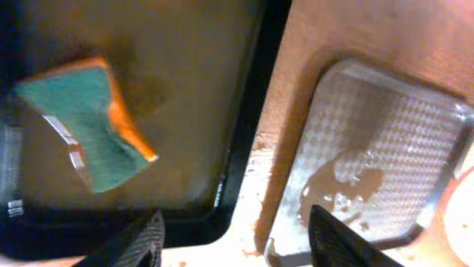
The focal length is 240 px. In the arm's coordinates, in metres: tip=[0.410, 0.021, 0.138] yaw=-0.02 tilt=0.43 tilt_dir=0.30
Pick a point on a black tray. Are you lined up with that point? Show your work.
Black tray: at (185, 67)
Spot straight below the gripper: (173, 122)
Gap right in the image ≈ 0.015 m
Gap up in the image ≈ 0.050 m
Image right, in the arm's axes = (cos(yaw), sin(yaw)) = (cos(-0.02), sin(-0.02)) = (1.000, -0.020)
Image up, in the arm's axes = (-sin(yaw), cos(yaw)) = (0.020, 1.000)
Move = gap right × image right + gap up × image up = 0.015 × (1.000, -0.020) + 0.050 × (0.020, 1.000) = (0.016, 0.050) m
Goal = tip + move = (0.410, 0.021) + (0.016, 0.050) = (0.426, 0.071) m
Distance to move = √(0.016² + 0.050²) = 0.052 m
Lined up (within 0.02 m)? 0.052 ≥ 0.02, so no
